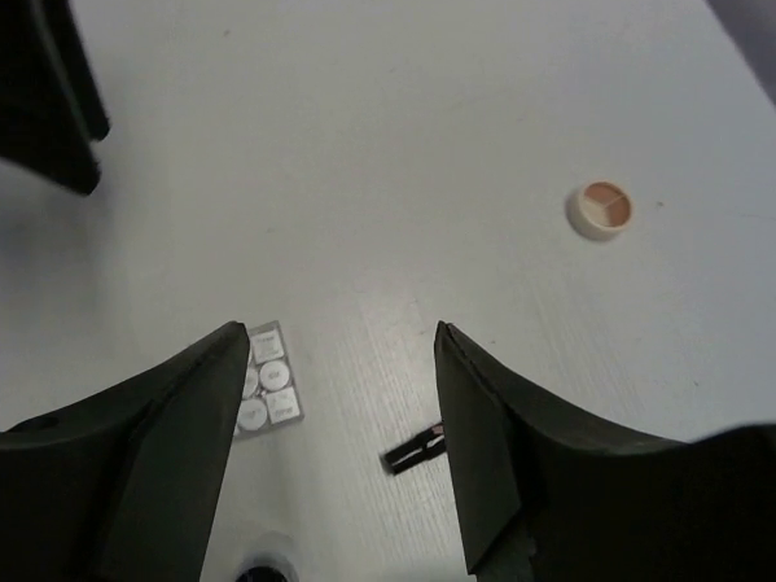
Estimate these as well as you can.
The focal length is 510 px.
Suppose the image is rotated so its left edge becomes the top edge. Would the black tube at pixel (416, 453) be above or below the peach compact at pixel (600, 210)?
above

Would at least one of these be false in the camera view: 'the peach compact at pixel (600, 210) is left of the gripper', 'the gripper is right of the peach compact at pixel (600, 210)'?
yes

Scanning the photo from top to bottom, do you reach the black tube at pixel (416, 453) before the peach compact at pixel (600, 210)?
no

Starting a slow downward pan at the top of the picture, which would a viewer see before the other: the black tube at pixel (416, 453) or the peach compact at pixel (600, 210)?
the peach compact

